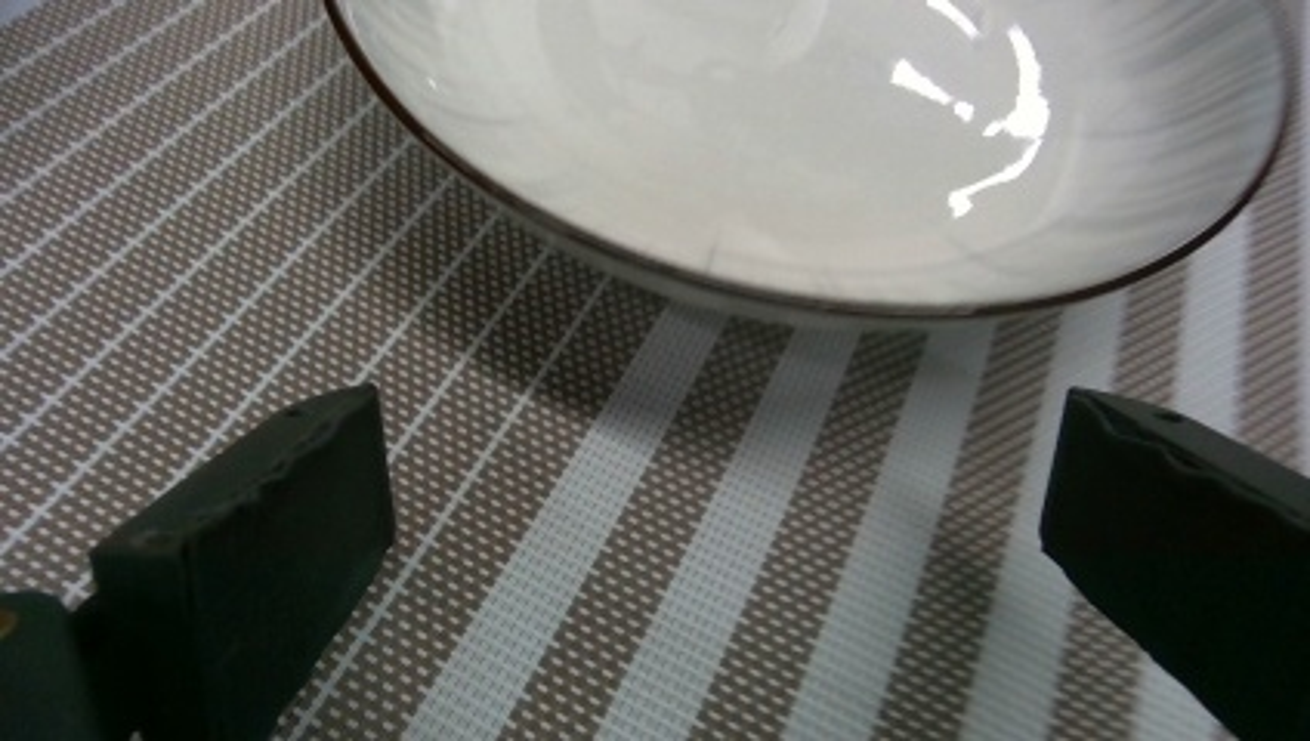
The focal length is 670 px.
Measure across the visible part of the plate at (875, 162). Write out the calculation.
Physical span ≈ 12.5 cm
Edges: (446, 160), (1268, 160)
Span in pixels = 1268 − 446 = 822 px
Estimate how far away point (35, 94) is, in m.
0.132
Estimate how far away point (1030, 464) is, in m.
0.113
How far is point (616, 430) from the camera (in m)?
0.110
